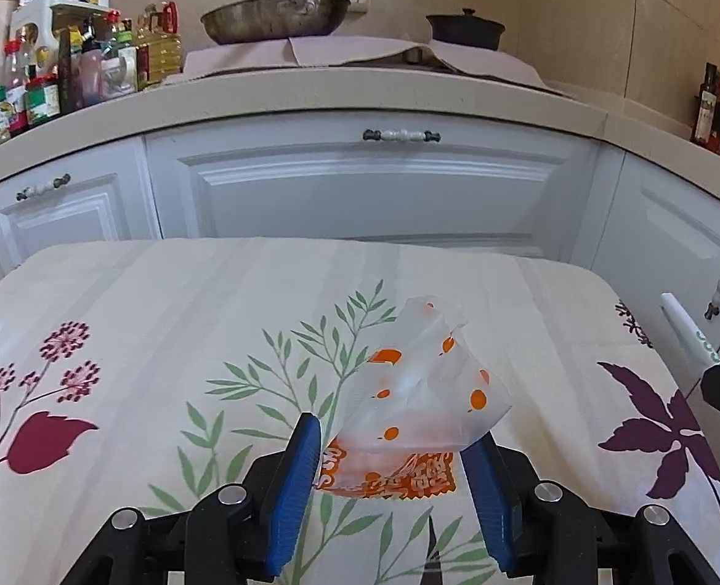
point (658, 69) further from lens than point (699, 275)
(yes/no)

yes

Is point (331, 350) out past 10 cm from the camera? (yes/no)

yes

Report the point-to-point distance between point (331, 350) and point (254, 268). Answer in a sentence.

They're about 13.8 cm apart.

How far off is point (278, 353) from whoever took this picture? Tell me briefly.

Somewhere near 25.0 cm.

Does point (379, 525) or point (254, 268) sit farther from the camera? Answer in a sentence.

It would be point (254, 268).

the depth at point (658, 280)? Tell me briefly.

50.8 cm or so.

